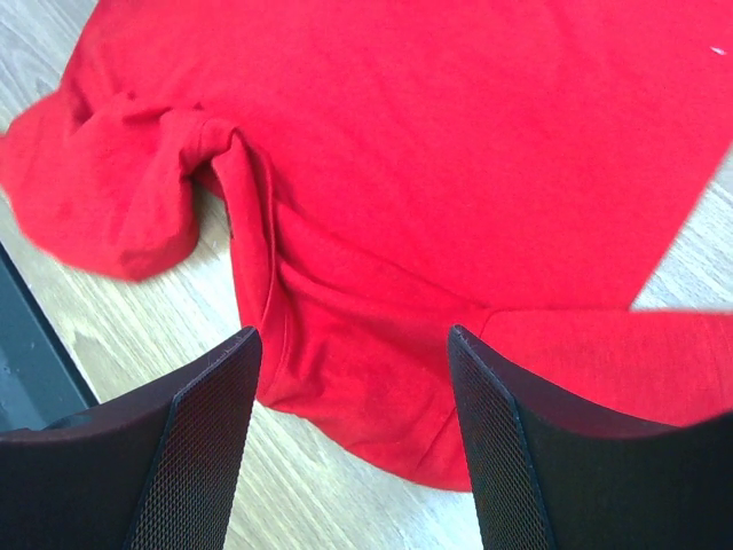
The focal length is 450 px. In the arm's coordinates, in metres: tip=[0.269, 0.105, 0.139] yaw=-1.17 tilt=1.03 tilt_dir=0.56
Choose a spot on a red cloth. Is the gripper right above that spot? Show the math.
Red cloth: pixel (489, 166)
Spot straight below the gripper: (409, 337)
Gap right in the image: about 0.049 m
Gap up in the image: about 0.099 m
Image right, in the arm's axes = (cos(yaw), sin(yaw)) = (cos(-1.17), sin(-1.17)) = (0.390, -0.921)
Image up, in the arm's axes = (-sin(yaw), cos(yaw)) = (0.921, 0.390)
Move = gap right * image right + gap up * image up = 0.049 * (0.390, -0.921) + 0.099 * (0.921, 0.390) = (0.110, -0.007) m
Goal = tip + move = (0.269, 0.105) + (0.110, -0.007) = (0.379, 0.098) m
Length of the move = sqrt(0.110^2 + (-0.007)^2) = 0.110 m
Lined up (within 0.02 m)? 0.110 >= 0.02, so no
